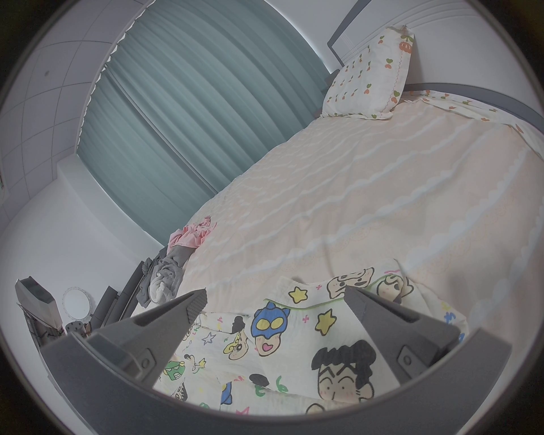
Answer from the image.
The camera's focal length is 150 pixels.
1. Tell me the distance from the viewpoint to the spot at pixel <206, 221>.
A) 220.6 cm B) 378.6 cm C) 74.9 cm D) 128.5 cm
C)
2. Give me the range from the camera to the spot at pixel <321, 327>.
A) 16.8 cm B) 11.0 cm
B)
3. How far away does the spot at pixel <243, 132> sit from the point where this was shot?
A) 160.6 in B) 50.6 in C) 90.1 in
B)
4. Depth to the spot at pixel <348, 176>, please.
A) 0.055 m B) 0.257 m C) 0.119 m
B)
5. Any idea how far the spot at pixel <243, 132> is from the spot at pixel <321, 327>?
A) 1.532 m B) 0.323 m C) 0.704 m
A)
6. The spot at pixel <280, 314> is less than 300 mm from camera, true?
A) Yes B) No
A)
